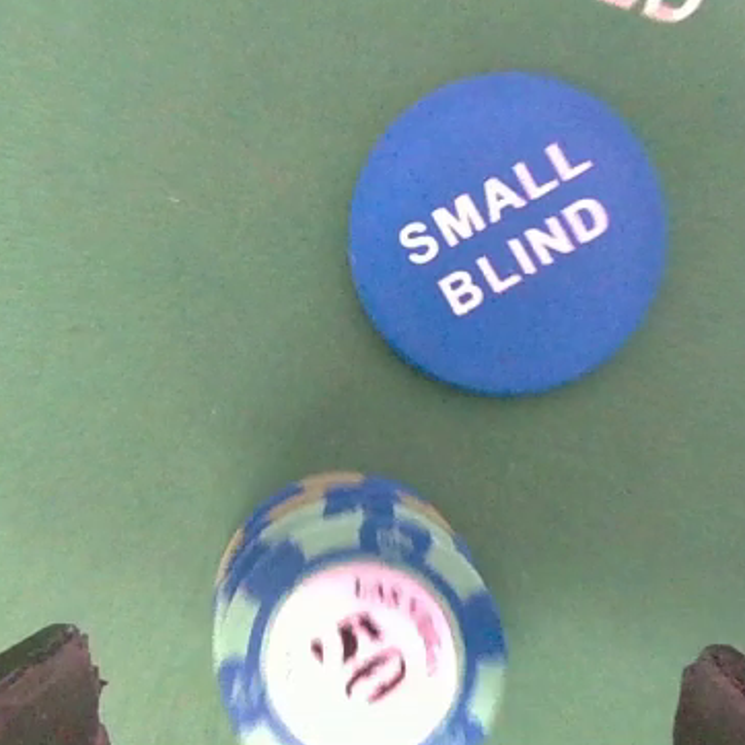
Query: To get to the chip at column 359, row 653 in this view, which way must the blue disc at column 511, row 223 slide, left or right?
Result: left
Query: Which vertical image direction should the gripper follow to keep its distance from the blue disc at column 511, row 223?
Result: down
